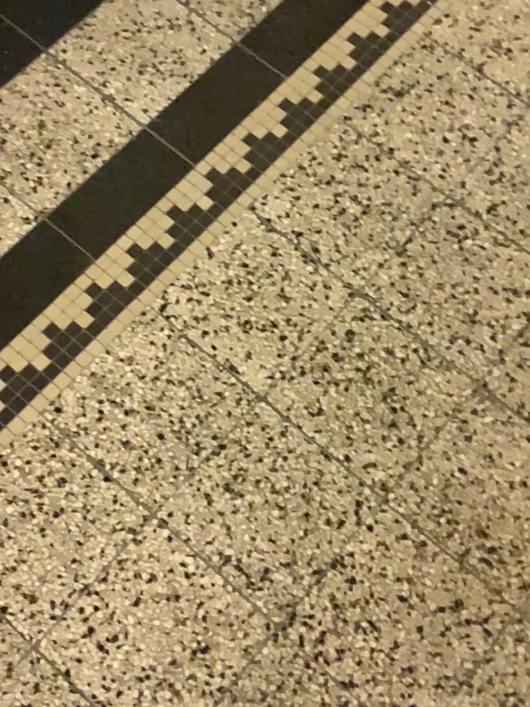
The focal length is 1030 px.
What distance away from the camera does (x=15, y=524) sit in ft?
4.16

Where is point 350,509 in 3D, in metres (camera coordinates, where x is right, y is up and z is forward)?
(0.11, -0.19, 1.28)

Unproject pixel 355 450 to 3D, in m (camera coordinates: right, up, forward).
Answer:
(0.11, -0.12, 1.31)

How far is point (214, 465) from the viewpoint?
1.30 meters

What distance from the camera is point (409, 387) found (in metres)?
1.34

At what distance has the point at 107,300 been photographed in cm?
138

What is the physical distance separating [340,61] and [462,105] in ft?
0.64

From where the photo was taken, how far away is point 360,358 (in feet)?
4.45

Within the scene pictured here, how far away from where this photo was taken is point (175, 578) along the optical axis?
4.10 feet

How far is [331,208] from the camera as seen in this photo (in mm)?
1440

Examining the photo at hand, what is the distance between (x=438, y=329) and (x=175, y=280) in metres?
0.36

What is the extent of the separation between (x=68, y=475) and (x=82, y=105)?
554 mm

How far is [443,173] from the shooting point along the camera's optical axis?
4.80 feet

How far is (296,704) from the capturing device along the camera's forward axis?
3.93 ft

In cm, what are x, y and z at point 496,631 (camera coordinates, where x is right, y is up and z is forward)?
(27, -33, 123)
